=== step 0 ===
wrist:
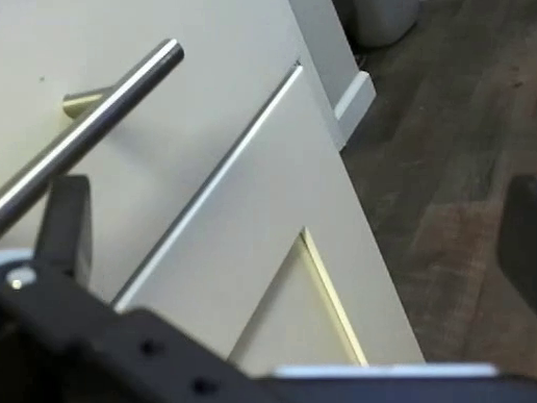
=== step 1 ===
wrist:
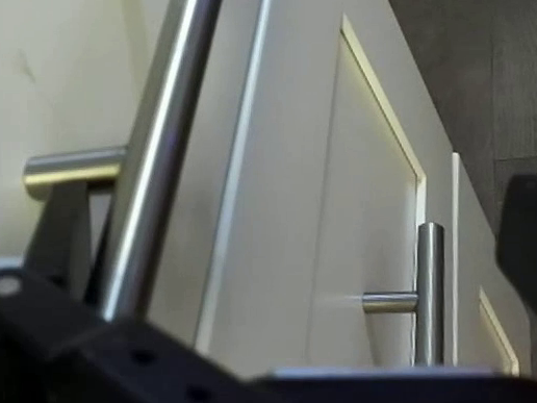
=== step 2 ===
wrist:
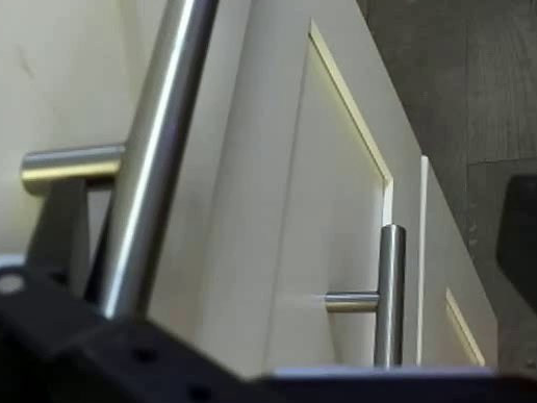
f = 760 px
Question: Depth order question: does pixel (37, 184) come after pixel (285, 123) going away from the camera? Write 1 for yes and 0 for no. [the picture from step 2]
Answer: 0

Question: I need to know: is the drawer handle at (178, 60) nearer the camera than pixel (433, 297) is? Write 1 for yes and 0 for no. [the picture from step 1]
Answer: 1

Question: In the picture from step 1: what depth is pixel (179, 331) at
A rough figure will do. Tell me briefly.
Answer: Approximately 21 centimeters.

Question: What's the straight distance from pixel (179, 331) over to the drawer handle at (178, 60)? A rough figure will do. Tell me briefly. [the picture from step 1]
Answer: Just about 9 centimeters.

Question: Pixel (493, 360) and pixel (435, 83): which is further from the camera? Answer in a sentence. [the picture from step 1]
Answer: The farther one is pixel (435, 83).

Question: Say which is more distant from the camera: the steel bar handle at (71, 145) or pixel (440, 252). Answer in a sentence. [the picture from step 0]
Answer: It's pixel (440, 252).

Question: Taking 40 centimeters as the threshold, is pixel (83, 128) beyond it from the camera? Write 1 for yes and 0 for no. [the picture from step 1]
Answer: 0

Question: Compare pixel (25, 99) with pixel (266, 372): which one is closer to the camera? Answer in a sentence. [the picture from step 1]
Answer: Pixel (25, 99) is nearer the lens.

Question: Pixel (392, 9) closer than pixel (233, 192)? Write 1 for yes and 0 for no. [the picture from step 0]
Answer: 0

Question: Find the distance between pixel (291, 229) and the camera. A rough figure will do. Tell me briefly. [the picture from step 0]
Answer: Maybe 45 centimeters.

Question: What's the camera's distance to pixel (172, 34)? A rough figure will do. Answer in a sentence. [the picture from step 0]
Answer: Pixel (172, 34) sits about 36 centimeters away.

